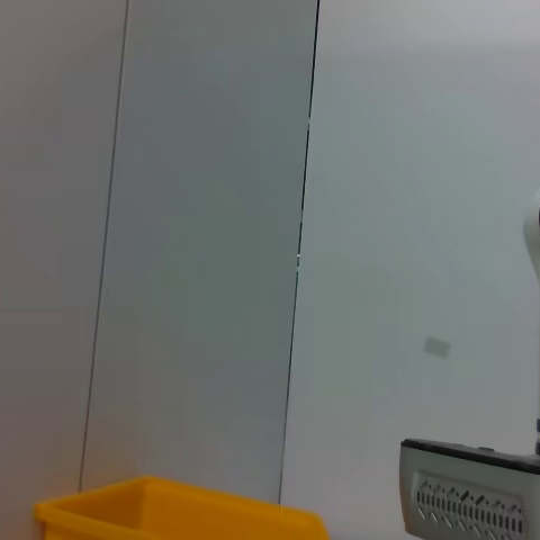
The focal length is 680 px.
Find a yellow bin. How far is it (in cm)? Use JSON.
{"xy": [144, 509], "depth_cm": 63.6}
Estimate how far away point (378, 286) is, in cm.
91.0
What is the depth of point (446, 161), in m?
0.89
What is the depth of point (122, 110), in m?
0.61
